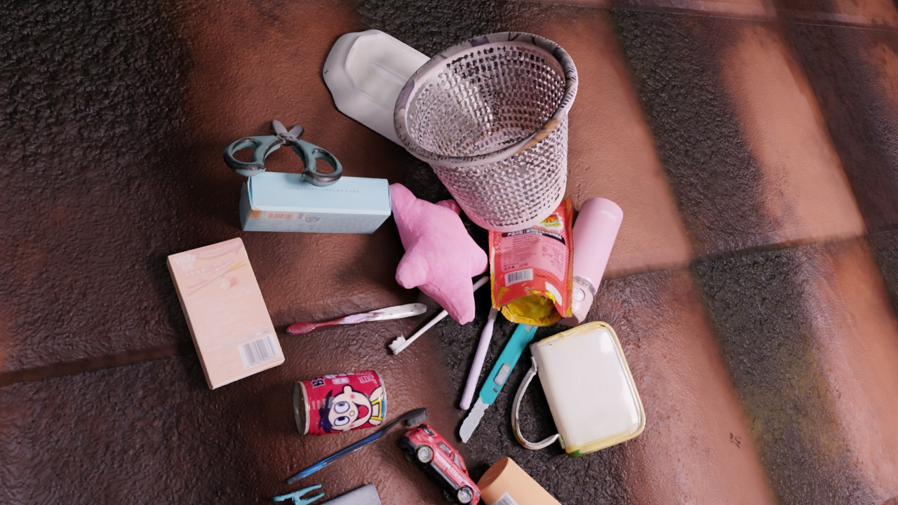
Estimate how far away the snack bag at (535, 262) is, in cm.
89.7
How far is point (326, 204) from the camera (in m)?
0.770
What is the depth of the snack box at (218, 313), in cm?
73.6
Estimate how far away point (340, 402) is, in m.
0.707
